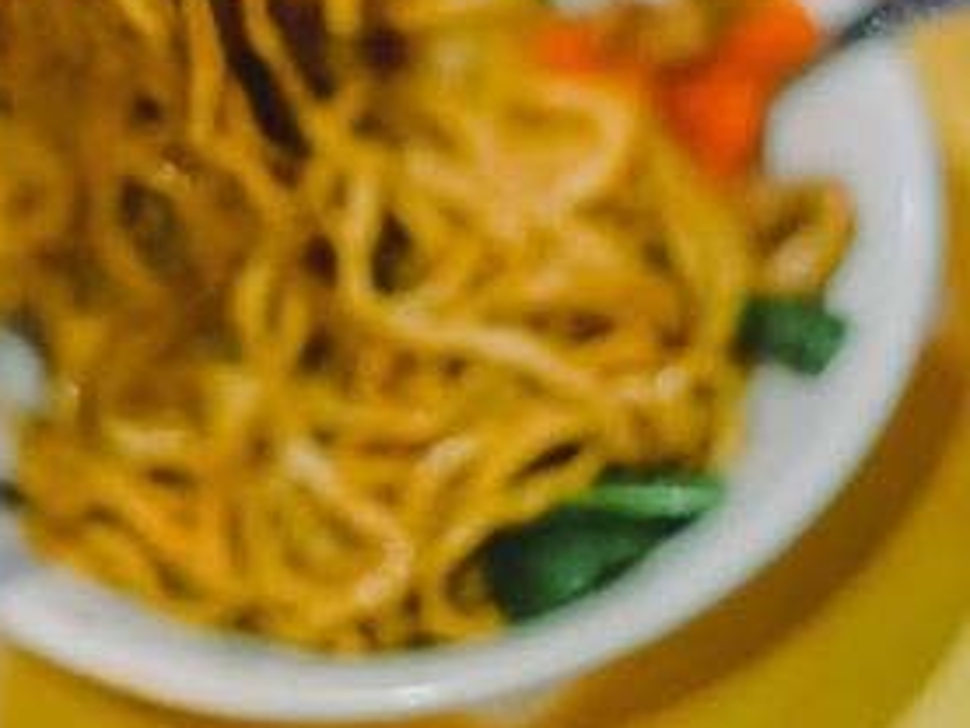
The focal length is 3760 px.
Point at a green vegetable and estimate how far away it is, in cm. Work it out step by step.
Location: (593, 537)
Edges: (492, 589), (716, 477)
Size in the image = sqrt((716 - 492)**2 + (589 - 477)**2) = 250 px
Physical size ~ 3.7 cm
Distance from the camera = focal length * physical size / size in the image = 3760 * 3.7 / 250 = 55.6 cm
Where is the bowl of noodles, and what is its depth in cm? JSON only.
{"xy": [470, 390], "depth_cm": 56.7}
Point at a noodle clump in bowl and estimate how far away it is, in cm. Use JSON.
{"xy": [278, 85], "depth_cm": 55.8}
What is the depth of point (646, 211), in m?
0.58
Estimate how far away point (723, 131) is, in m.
0.59
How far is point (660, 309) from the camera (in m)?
0.57
